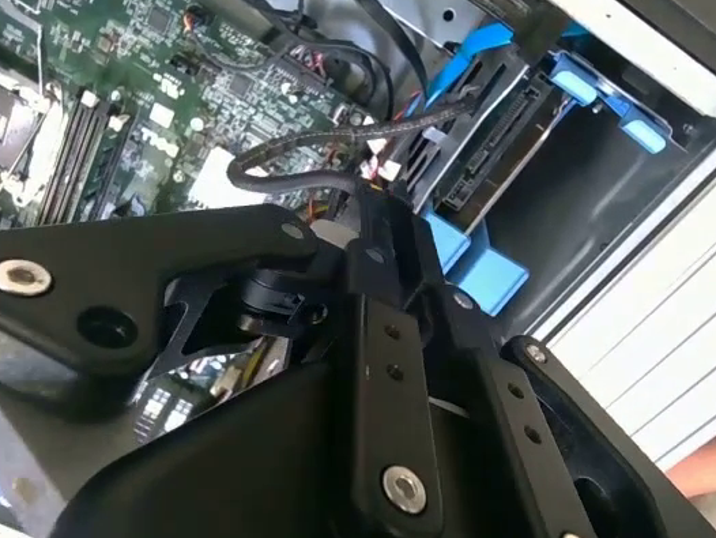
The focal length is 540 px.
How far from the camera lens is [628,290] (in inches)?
15.50

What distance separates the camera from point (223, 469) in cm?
6.9

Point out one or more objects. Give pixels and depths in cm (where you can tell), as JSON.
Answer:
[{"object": "black cables", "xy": [327, 138]}, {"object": "disk", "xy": [494, 149], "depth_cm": 20.4}]

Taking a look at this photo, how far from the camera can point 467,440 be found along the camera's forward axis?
91 mm

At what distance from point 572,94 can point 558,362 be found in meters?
0.106

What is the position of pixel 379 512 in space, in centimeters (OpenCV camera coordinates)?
(0.2, 2.8, 6.4)

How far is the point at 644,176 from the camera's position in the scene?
213mm

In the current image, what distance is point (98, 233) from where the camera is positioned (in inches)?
3.37

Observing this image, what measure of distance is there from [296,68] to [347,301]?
25.2 cm

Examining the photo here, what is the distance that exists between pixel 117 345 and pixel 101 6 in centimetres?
32.1

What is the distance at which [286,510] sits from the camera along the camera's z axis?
0.068 m

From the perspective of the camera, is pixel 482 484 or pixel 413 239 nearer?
pixel 482 484

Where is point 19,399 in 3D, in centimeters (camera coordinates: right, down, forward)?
(-4.3, 1.6, 6.9)

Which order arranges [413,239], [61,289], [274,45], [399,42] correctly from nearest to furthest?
[61,289] < [413,239] < [399,42] < [274,45]

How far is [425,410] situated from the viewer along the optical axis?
0.083 meters

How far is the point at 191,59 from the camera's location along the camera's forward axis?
1.075 feet

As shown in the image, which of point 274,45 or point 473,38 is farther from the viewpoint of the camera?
point 274,45
